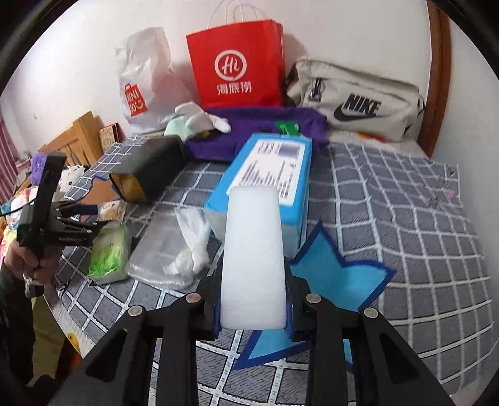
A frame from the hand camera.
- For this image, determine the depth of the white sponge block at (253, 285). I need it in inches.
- 3.2 in or so.
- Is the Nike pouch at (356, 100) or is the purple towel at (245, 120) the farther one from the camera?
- It would be the purple towel.
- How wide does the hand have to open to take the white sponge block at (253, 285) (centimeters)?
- Looks like 2.9 cm.
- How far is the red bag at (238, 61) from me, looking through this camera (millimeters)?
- That's 360 mm.
